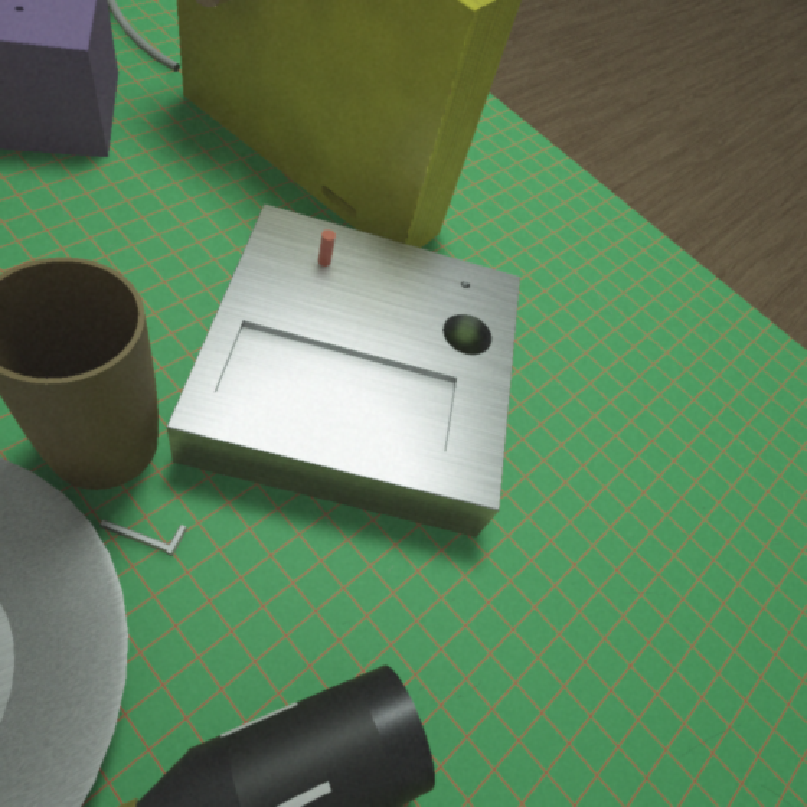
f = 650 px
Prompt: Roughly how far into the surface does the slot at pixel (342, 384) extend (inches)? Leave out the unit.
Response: 0.2

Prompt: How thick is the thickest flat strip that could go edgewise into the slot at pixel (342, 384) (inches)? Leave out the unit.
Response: 1.7

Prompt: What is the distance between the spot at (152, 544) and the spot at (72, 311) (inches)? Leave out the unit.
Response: 4.0

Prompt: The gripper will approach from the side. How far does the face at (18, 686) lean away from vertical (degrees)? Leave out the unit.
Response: 68

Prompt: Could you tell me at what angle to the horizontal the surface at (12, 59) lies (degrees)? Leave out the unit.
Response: 90

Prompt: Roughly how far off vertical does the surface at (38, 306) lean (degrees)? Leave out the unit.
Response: 0

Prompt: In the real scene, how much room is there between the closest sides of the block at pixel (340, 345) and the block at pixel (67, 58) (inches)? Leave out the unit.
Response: 4.4

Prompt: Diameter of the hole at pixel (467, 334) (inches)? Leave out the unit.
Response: 1.0

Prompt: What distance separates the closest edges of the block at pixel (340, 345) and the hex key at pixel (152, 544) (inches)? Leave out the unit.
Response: 1.1

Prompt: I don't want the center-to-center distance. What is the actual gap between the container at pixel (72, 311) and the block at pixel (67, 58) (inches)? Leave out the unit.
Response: 6.6

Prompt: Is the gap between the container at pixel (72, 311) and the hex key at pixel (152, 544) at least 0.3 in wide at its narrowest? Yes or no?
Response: yes

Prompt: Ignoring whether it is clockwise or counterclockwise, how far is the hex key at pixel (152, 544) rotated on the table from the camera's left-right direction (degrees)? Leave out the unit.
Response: 17

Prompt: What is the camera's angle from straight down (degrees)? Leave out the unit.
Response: 34

